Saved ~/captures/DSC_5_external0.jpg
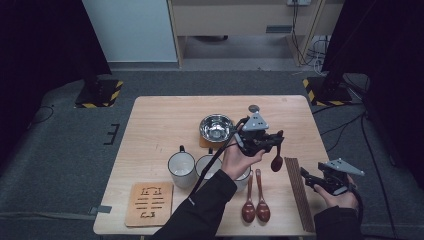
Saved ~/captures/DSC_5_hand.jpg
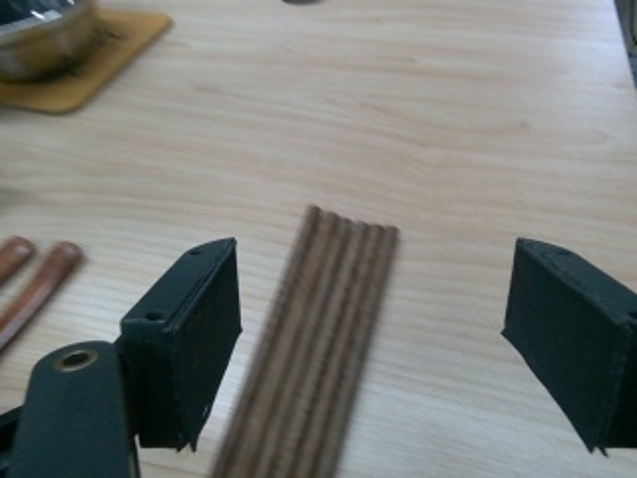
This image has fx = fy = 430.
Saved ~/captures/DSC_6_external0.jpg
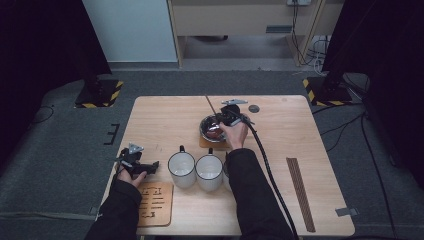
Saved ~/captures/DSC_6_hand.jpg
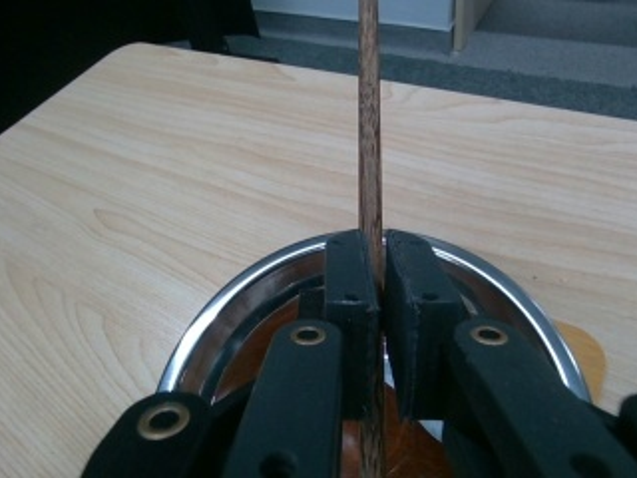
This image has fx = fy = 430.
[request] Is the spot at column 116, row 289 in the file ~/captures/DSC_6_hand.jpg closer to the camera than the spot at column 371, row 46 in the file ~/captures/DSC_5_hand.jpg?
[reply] yes
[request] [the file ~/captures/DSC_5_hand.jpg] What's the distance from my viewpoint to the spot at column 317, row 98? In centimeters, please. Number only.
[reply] 27.9
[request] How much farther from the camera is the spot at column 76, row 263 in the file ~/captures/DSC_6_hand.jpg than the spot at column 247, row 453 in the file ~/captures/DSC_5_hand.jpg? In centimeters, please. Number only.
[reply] 11.7
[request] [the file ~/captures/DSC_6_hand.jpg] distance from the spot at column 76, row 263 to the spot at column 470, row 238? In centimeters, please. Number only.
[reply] 22.8
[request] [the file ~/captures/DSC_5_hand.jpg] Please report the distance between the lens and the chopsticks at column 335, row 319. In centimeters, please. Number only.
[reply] 17.2
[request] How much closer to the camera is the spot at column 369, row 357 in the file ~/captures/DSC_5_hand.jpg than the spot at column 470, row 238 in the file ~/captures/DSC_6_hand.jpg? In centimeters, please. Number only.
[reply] 5.2
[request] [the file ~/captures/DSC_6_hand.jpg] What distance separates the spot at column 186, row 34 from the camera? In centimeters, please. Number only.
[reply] 144.3
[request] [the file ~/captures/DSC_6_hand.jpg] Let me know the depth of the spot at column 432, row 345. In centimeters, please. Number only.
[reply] 7.7
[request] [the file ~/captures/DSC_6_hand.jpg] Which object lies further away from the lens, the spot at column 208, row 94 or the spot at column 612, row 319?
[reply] spot at column 208, row 94
